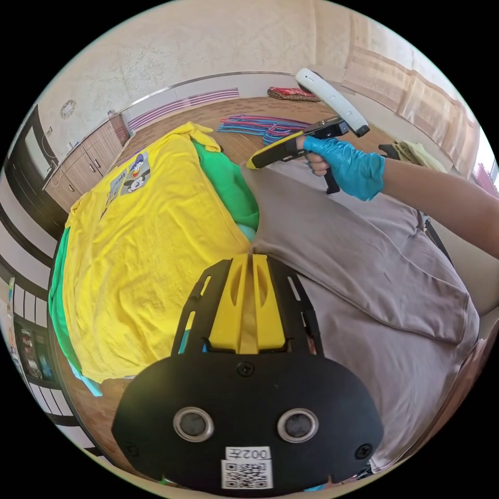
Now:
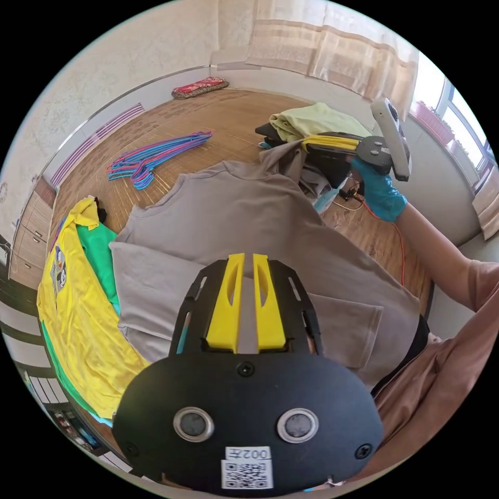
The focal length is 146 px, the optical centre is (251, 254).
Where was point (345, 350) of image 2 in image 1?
[453, 327]
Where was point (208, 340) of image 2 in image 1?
on the gripper
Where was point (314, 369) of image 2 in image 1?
on the gripper
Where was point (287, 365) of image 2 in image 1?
on the gripper
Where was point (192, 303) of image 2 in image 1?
on the gripper
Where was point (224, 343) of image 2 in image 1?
on the gripper
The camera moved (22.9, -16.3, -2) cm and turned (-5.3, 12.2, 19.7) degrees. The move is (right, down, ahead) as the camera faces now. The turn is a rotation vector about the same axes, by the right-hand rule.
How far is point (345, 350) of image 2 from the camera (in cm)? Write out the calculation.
Same point in image 1: (453, 327)
Lens distortion: too large to triangulate
Depth by eye ≈ 18.2 cm
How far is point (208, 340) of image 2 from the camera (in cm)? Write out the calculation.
Same point in image 1: it moves with the camera, so can't triangulate
Depth by eye ≈ 6.1 cm
